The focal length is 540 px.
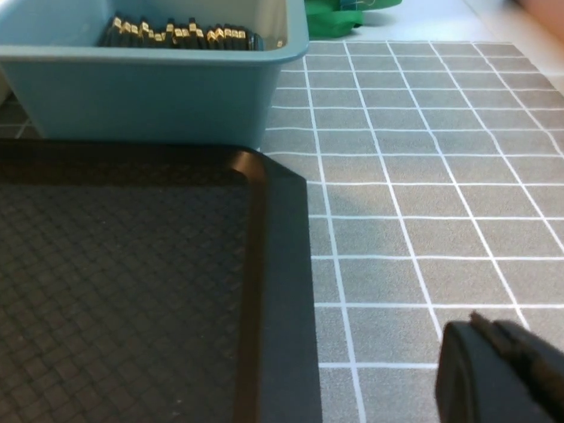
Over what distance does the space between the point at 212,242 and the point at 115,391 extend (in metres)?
0.110

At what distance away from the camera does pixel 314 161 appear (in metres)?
0.414

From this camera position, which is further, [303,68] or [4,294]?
[303,68]

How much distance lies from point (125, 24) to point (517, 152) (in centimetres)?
40.0

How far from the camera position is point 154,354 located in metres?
0.266

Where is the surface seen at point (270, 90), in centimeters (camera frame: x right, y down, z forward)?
(-0.8, -8.3, 37.6)

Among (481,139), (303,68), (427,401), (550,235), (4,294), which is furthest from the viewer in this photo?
(303,68)

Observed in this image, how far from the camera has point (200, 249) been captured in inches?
12.89

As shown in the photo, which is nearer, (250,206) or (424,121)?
(250,206)

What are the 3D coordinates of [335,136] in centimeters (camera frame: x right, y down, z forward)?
(4.4, -6.1, 44.5)

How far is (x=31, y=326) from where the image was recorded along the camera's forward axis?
0.277m

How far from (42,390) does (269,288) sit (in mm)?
114

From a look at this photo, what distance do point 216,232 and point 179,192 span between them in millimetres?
50

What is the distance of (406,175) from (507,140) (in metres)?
0.107

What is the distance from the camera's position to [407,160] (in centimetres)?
41.9

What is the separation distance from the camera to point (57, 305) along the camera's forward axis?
0.289 metres

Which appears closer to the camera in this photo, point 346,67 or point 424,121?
point 424,121

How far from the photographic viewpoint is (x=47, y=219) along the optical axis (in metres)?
0.345

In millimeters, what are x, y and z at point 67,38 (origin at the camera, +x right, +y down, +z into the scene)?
(-195, -158, 500)

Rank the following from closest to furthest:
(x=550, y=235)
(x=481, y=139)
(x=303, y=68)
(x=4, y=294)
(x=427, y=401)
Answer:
(x=427, y=401) → (x=4, y=294) → (x=550, y=235) → (x=481, y=139) → (x=303, y=68)

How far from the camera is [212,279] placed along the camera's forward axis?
307 mm

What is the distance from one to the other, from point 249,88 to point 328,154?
9.2 centimetres

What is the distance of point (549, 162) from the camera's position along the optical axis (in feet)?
1.387
